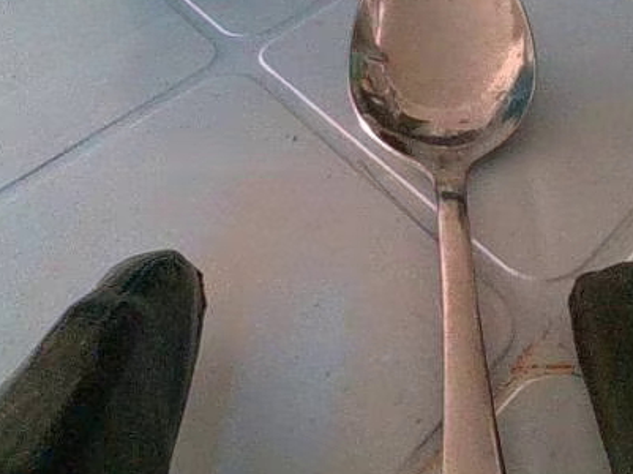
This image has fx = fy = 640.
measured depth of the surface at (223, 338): 11.6 cm
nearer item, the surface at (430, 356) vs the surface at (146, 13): The surface at (430, 356)
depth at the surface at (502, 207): 12.6 cm
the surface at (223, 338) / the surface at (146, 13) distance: 11.5 cm
